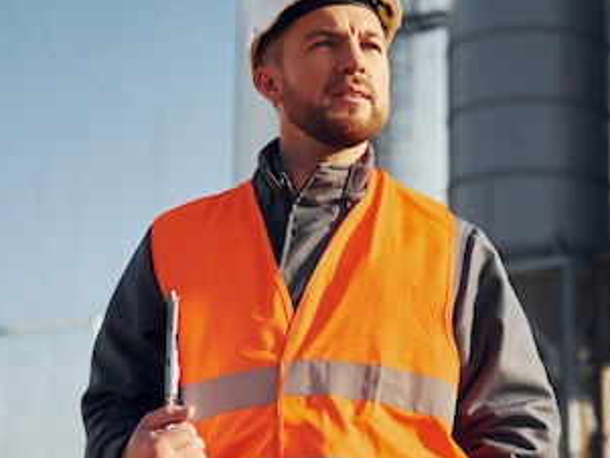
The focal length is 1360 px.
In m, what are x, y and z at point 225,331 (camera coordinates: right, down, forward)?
(-0.14, 0.18, 2.36)

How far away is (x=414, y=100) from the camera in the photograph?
76.0 feet

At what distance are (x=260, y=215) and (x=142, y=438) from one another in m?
0.52

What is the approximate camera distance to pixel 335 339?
7.53ft

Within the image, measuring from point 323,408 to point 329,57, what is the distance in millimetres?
689

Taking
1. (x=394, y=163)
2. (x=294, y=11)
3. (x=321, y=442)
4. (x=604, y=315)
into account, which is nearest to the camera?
(x=321, y=442)

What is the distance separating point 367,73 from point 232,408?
678 mm

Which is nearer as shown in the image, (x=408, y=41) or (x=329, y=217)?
(x=329, y=217)

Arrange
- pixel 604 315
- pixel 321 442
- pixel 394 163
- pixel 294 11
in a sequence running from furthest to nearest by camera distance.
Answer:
pixel 394 163, pixel 604 315, pixel 294 11, pixel 321 442

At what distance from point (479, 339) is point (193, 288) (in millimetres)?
523

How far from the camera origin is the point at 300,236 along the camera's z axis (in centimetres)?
249

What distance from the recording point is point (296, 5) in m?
2.61

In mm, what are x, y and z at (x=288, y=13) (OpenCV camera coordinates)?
(-31, -416, 2621)

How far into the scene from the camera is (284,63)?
2605 mm

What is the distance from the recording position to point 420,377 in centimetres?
229

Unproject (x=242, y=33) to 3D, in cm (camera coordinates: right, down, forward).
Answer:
(-89, -280, 1950)

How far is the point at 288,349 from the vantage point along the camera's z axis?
7.47 ft

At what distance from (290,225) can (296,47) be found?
1.16 ft

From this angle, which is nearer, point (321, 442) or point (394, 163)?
point (321, 442)

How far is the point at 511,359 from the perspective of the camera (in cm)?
241

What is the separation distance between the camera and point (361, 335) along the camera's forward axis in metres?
2.31

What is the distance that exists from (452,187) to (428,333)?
59.0 ft

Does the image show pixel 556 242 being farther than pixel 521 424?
Yes
